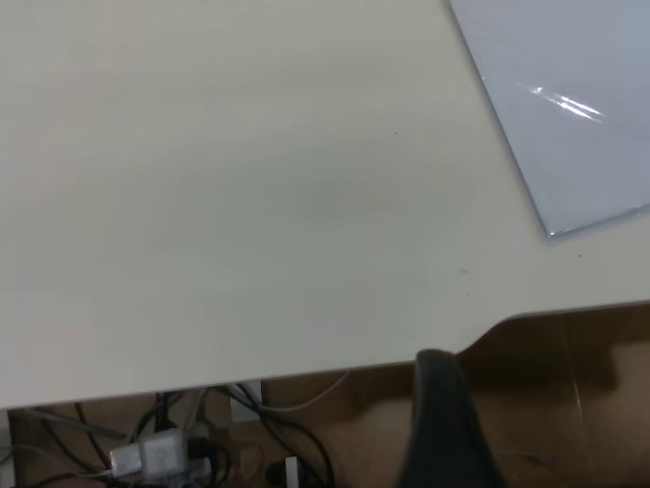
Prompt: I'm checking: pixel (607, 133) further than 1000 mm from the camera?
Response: no

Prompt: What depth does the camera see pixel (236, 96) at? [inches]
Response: Approximately 20.2 in.

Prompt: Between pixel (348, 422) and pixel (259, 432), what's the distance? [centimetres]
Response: They're about 17.5 cm apart.

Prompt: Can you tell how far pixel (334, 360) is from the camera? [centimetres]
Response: It's 45.6 cm away.

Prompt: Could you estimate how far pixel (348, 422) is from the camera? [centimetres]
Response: I'd estimate 121.1 cm.

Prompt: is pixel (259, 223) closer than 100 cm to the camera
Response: yes

